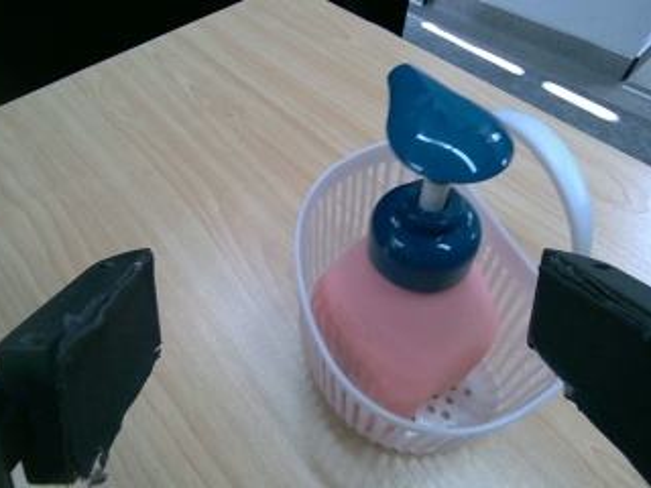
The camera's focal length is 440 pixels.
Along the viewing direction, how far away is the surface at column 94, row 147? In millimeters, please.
368 millimeters

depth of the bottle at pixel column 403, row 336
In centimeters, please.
16.5 centimeters

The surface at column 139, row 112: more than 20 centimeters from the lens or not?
yes

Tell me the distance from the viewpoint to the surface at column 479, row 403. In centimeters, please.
24.0 centimeters

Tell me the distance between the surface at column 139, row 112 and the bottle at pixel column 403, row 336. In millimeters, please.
340 millimeters

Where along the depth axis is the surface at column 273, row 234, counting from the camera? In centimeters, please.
31.2 centimeters

